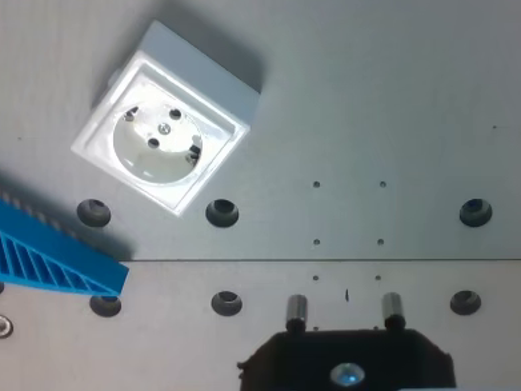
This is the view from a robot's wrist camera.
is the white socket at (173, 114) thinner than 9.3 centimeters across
yep

